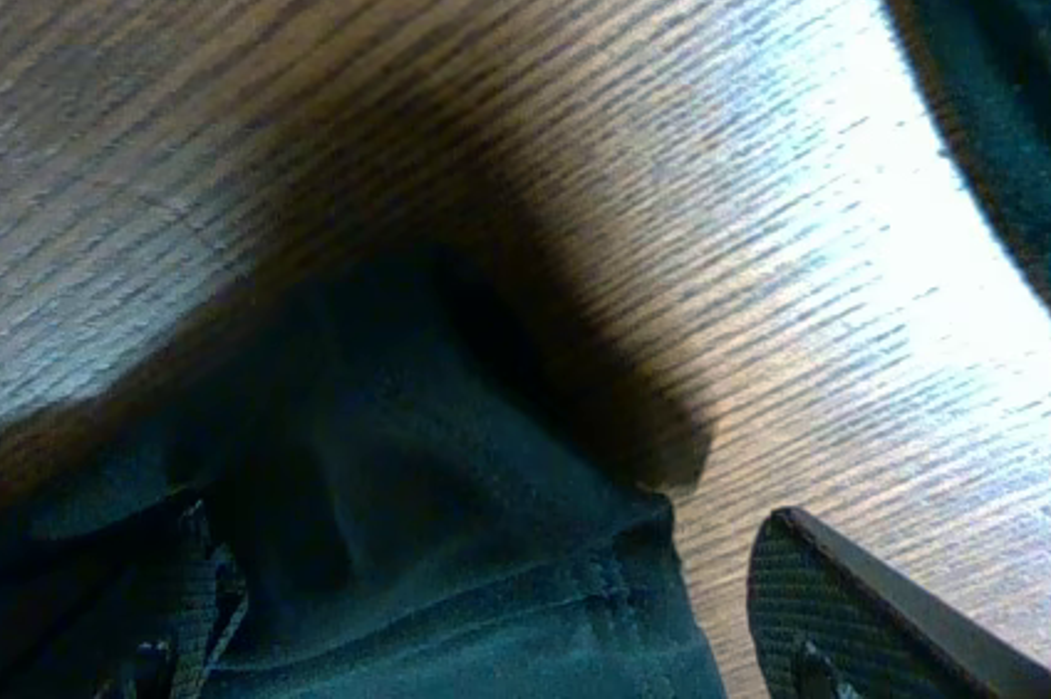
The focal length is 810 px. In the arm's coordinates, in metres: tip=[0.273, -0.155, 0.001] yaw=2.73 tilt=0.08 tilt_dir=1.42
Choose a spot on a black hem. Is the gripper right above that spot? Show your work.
Black hem: at (442, 501)
Spot straight below the gripper: (484, 538)
Offset right in the picture ≈ -0.006 m
Offset up in the picture ≈ 0.005 m
Picture right, in the arm's axes = (cos(yaw), sin(yaw)) = (cos(2.73), sin(2.73)) = (-0.916, 0.400)
Picture up, in the arm's axes = (-sin(yaw), cos(yaw)) = (-0.400, -0.916)
Move = offset right × picture right + offset up × picture up = -0.006 × (-0.916, 0.400) + 0.005 × (-0.400, -0.916) = (0.003, -0.007) m
Goal = tip + move = (0.273, -0.155) + (0.003, -0.007) = (0.276, -0.162) m
Length of the move = √(0.003² + (-0.007)²) = 0.008 m
Lined up (within 0.02 m)? 0.008 < 0.02, so yes
